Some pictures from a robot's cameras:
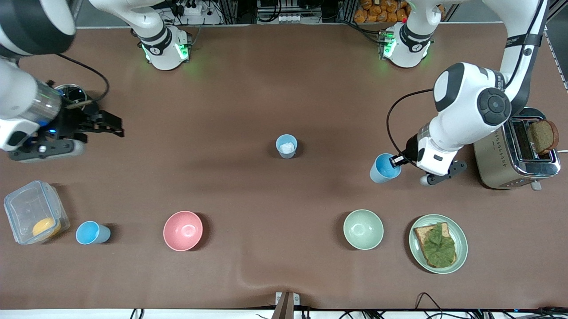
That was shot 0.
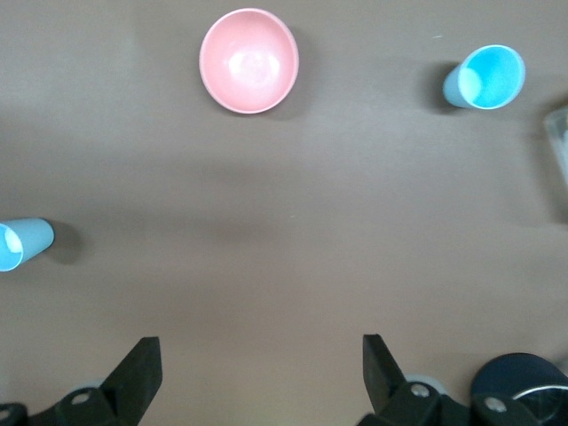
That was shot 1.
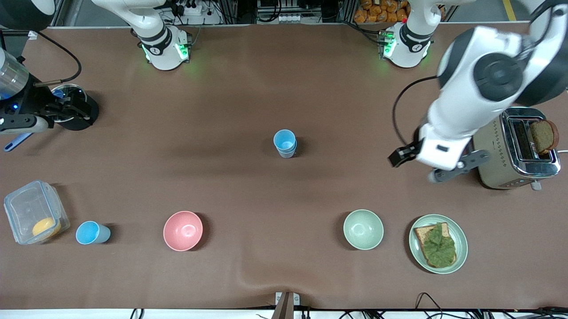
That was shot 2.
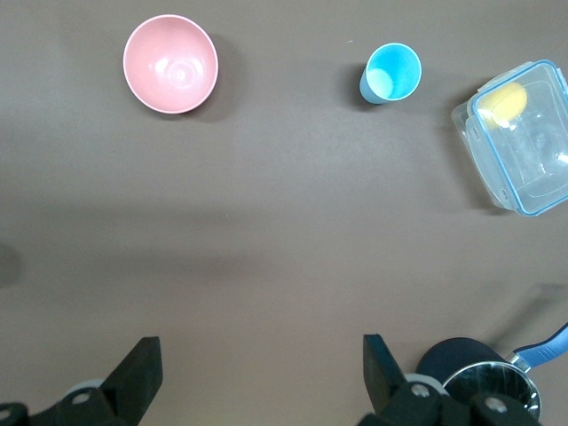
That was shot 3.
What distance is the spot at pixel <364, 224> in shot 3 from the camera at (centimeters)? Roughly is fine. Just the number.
58
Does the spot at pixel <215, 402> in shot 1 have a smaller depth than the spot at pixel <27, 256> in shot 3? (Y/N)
N.
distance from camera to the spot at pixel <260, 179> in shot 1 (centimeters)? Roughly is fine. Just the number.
56
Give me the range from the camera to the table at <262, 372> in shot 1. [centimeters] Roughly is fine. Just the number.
64
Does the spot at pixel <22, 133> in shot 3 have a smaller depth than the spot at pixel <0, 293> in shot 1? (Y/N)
Y.
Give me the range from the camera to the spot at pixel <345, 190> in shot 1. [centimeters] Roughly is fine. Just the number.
55
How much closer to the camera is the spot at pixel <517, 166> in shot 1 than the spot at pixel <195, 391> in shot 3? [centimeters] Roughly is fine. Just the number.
9
